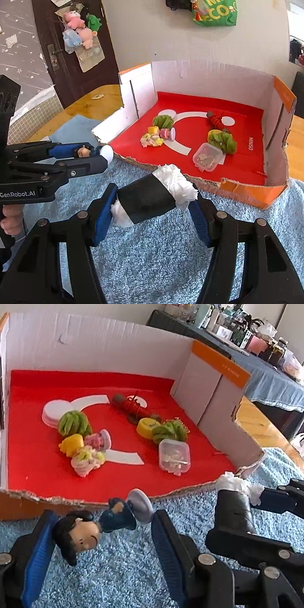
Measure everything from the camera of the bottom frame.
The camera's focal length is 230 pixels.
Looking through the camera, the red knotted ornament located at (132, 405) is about 29.7 centimetres away.
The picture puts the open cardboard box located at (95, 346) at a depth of 28.1 centimetres.
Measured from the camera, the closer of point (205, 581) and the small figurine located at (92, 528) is point (205, 581).
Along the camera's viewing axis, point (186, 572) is 7.2 centimetres out.
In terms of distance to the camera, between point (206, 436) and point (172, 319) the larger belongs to point (172, 319).
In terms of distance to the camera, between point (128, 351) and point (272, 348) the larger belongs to point (272, 348).
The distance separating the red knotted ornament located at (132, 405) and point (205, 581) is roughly 25.6 centimetres.
